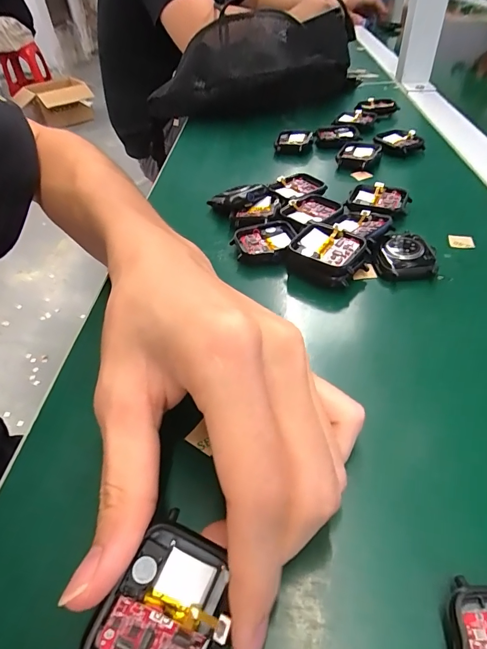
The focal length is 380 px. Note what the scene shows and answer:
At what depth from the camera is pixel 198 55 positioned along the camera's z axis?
49.9cm

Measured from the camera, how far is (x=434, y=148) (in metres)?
0.38

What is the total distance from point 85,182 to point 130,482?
0.22m

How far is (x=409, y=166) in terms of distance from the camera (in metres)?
0.37

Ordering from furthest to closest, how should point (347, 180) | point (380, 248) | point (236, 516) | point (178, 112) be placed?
point (178, 112), point (347, 180), point (380, 248), point (236, 516)

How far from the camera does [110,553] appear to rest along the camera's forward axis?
0.11 m

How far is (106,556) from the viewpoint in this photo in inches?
4.36

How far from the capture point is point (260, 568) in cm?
11.0

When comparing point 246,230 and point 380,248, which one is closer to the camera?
point 380,248

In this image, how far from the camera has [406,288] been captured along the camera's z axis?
0.24 metres

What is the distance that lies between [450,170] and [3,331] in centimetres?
143.3

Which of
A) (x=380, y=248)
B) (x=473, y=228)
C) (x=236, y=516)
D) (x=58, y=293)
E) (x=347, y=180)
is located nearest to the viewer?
(x=236, y=516)

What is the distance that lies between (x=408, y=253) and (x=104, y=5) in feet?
3.34

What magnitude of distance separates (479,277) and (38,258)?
1.79m

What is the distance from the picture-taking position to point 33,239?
5.638ft

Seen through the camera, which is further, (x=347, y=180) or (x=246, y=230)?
(x=347, y=180)

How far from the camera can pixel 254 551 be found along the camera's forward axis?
0.11 metres

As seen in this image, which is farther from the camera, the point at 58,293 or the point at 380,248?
the point at 58,293

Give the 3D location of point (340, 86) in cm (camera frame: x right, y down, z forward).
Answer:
(13.9, -33.9, 54.6)

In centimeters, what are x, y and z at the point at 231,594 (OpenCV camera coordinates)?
(-0.3, 7.9, 11.1)

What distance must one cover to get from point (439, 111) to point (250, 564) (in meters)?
0.56

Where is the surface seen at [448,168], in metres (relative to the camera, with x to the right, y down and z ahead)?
(0.191, -0.145, 0.358)

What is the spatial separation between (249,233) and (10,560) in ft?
0.75
